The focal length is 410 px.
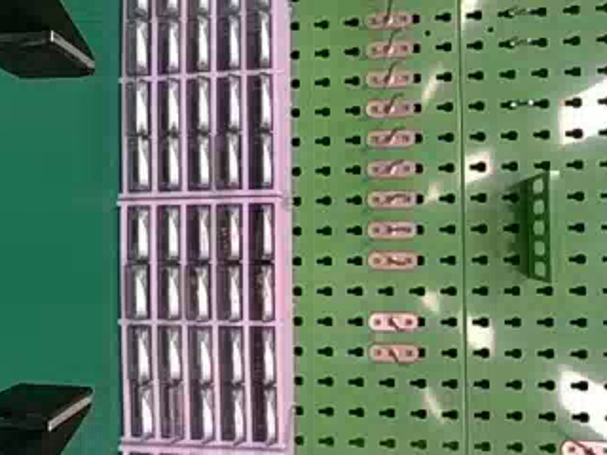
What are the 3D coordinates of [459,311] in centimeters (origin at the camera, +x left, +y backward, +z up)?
(-25.2, -66.3, -13.6)

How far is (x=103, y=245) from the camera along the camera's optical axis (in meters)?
0.520

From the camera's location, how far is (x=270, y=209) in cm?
53.4

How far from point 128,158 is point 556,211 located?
1.994 ft

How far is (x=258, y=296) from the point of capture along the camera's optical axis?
1.758 feet

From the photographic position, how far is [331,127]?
2.258ft

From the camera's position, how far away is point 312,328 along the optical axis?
68.0 centimetres

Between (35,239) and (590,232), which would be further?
(590,232)

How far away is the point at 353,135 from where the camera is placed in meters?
0.684

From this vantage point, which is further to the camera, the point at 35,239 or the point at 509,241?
the point at 509,241

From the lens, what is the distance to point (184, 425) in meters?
0.539

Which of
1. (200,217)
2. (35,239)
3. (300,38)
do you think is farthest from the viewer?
(300,38)

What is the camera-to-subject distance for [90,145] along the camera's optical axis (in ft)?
1.623

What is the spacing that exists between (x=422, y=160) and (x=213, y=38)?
1.209 feet

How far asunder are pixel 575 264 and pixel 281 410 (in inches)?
19.96

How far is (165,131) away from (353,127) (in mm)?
303

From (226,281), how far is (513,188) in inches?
18.65

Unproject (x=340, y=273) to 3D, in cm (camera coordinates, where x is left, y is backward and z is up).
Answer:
(-6.1, -68.0, -7.7)

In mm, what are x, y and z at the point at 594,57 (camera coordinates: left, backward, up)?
(-463, -658, 271)

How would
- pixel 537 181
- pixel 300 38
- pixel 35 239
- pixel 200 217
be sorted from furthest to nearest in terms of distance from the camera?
pixel 300 38 > pixel 537 181 > pixel 200 217 > pixel 35 239

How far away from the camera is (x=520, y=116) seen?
665mm

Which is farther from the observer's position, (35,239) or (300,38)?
(300,38)

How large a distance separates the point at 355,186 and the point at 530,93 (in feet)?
1.037
